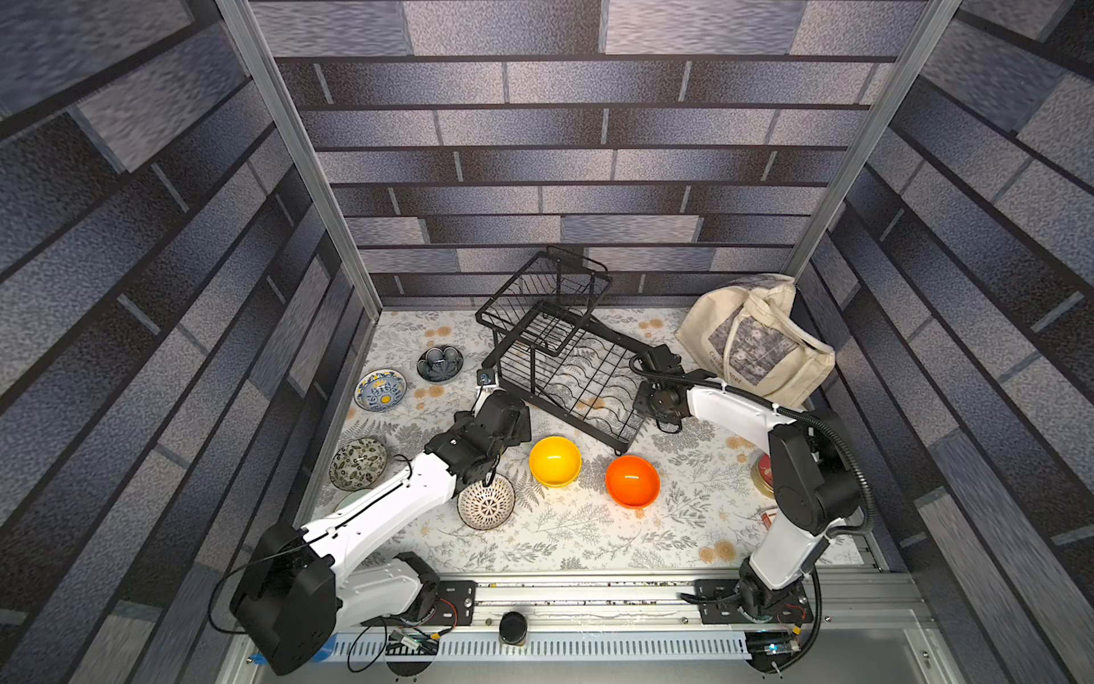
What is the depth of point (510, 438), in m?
0.666
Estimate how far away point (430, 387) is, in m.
1.060
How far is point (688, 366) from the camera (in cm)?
110.7
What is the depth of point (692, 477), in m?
0.910
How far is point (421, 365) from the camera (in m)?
1.047
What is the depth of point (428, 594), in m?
0.659
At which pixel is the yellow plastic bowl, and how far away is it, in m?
(554, 461), 0.904 m
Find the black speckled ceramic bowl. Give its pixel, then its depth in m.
(365, 460), 0.920 m
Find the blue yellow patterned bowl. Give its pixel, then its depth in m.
(381, 389), 1.041 m
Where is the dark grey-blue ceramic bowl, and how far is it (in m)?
(437, 363), 1.078 m
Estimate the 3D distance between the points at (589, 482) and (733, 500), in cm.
30.7
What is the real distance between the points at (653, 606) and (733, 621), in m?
0.139
